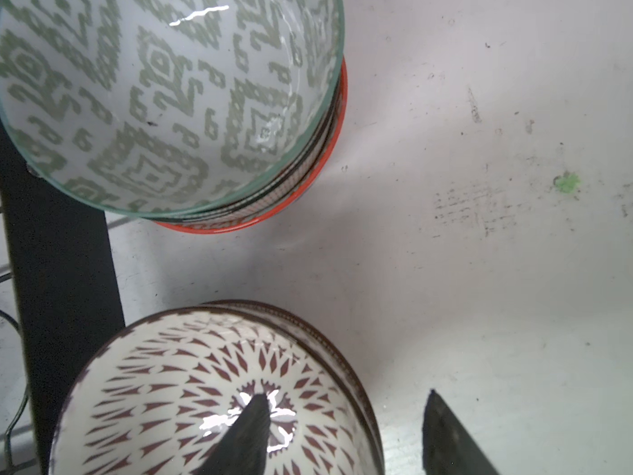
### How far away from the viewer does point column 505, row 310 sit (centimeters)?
Point column 505, row 310 is at a depth of 15.6cm.

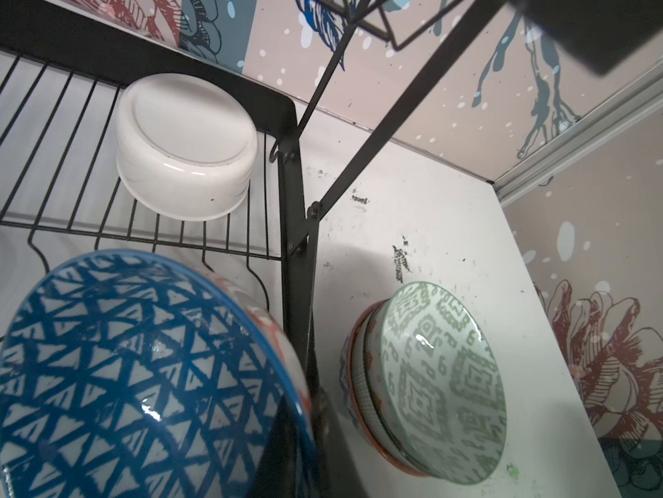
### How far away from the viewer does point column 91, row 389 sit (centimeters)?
Point column 91, row 389 is at a depth of 10.8cm.

